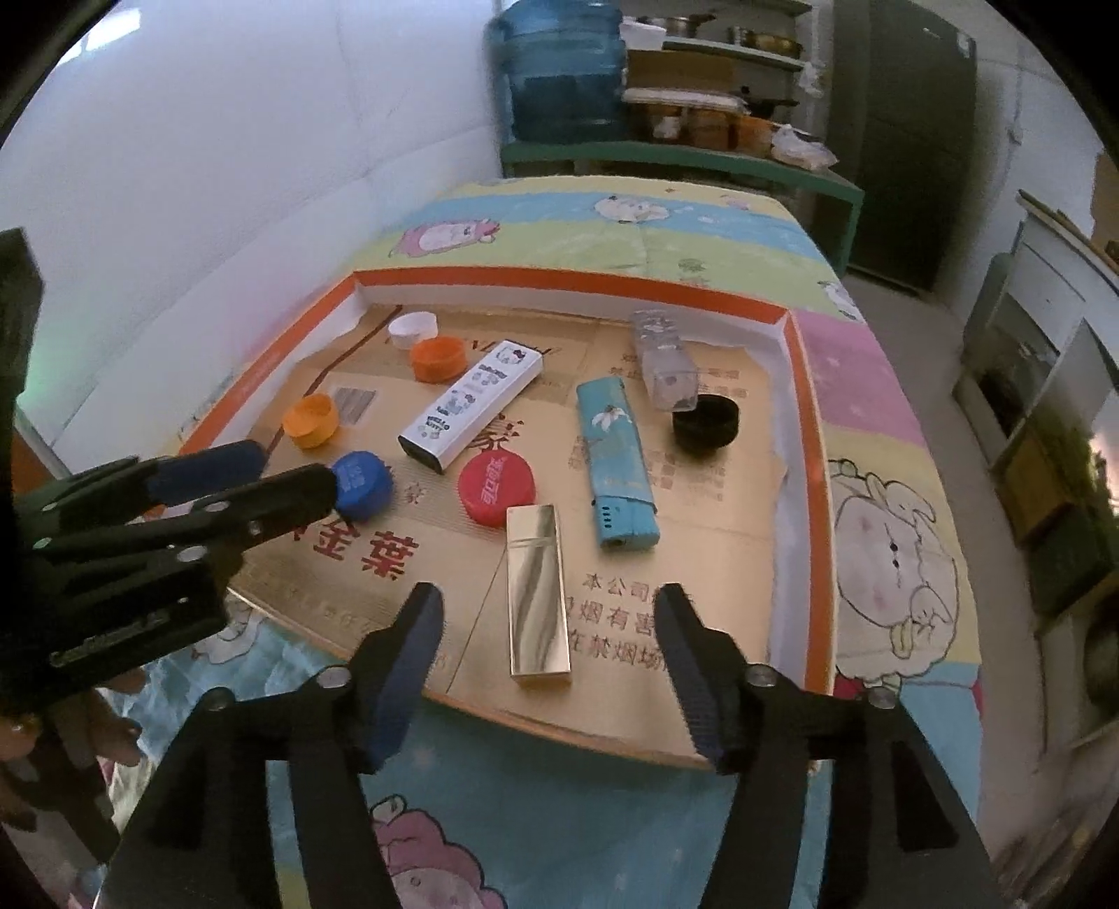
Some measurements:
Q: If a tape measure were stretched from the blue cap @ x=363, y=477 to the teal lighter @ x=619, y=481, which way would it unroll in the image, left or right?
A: Right
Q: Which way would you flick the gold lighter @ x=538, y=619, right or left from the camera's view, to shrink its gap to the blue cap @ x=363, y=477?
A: Left
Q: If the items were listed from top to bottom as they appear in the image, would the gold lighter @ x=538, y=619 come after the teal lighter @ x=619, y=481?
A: Yes
